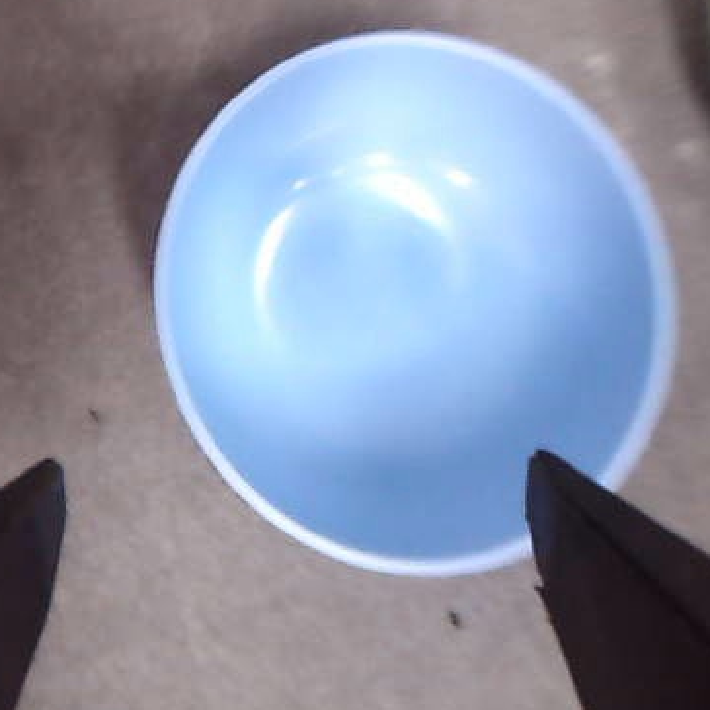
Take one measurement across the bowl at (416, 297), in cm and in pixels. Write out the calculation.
Physical size ≈ 13.9 cm
Opposite edges: (207, 457), (619, 145)
Size in pixels = √((619 − 207)² + (457 − 145)²) = 517 px
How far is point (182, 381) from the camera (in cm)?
21.2
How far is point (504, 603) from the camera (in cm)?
27.6
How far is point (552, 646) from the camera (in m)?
0.28
